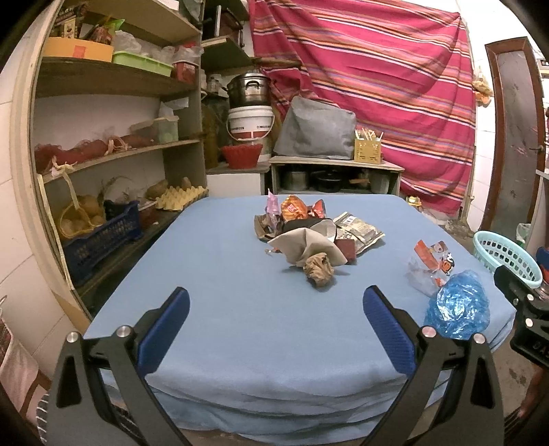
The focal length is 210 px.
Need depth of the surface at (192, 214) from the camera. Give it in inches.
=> The depth is 23.1 in.
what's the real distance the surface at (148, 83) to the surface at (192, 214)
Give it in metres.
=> Roughly 0.627 m.
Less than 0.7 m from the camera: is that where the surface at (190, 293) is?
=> yes
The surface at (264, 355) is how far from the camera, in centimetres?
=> I'd say 19.9 cm.
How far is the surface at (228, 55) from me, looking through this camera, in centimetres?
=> It's roughly 98.2 cm from the lens.
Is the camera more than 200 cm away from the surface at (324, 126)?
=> no
